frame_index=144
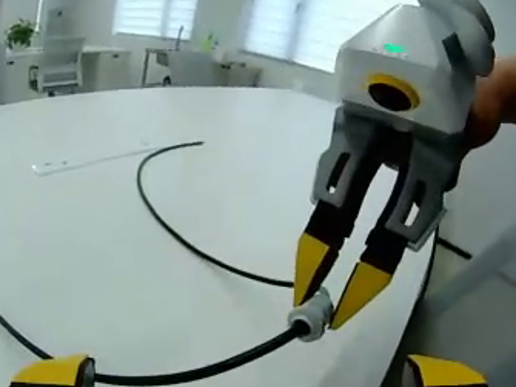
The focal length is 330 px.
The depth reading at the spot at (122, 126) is 0.80 m.
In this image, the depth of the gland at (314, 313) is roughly 0.18 m.
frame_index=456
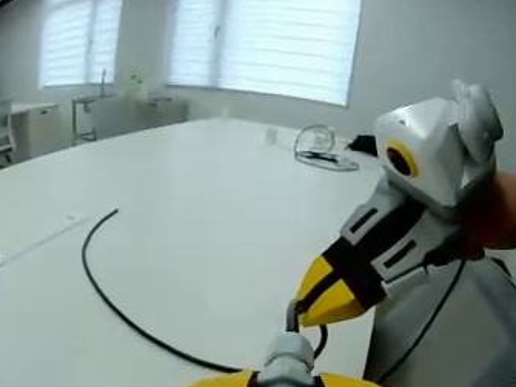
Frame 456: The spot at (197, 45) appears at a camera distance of 2.90 m.
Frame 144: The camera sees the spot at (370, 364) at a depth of 0.29 m.
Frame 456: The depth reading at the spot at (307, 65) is 2.54 m.
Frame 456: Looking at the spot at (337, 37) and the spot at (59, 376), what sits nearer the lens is the spot at (59, 376).
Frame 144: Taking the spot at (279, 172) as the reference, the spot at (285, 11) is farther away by 2.07 m.
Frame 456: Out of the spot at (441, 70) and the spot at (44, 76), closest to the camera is the spot at (441, 70).
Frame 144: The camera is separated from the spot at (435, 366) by 0.09 m.
